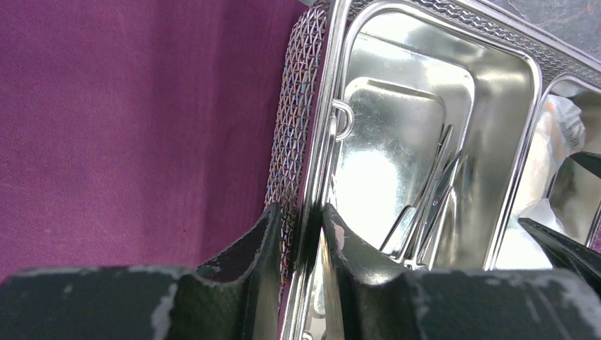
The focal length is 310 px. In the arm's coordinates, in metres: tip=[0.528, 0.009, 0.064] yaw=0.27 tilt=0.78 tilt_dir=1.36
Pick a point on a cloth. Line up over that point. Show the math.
Cloth: at (140, 81)
Going straight down, the gripper lands at: (301, 209)
Offset right in the image ≈ -0.066 m
Offset up in the image ≈ 0.062 m
Image right, in the arm's axes = (cos(yaw), sin(yaw)) = (cos(0.27), sin(0.27)) = (0.964, 0.267)
Image up, in the arm's axes = (-sin(yaw), cos(yaw)) = (-0.267, 0.964)
Move = offset right × image right + offset up × image up = -0.066 × (0.964, 0.267) + 0.062 × (-0.267, 0.964) = (-0.080, 0.042) m
Target = tip + move = (0.528, 0.009) + (-0.080, 0.042) = (0.448, 0.051) m
Distance to move = √((-0.080)² + 0.042²) = 0.090 m
Already lined up (within 0.02 m)? 0.090 ≥ 0.02, so no
